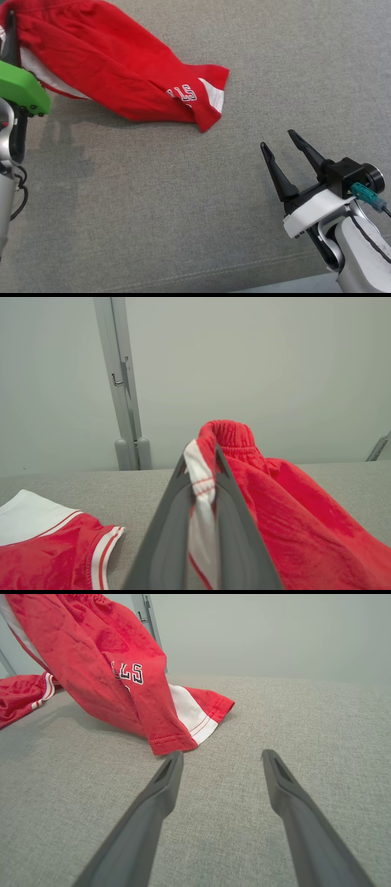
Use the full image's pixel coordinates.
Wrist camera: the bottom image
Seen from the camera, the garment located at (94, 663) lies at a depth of 8.4 in.
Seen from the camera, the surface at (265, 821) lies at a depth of 5.6 in.
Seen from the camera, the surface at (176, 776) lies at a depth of 3.6 in.
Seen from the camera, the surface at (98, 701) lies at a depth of 8.9 in.
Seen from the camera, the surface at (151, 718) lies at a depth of 7.9 in.
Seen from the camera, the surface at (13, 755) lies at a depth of 10.1 in.
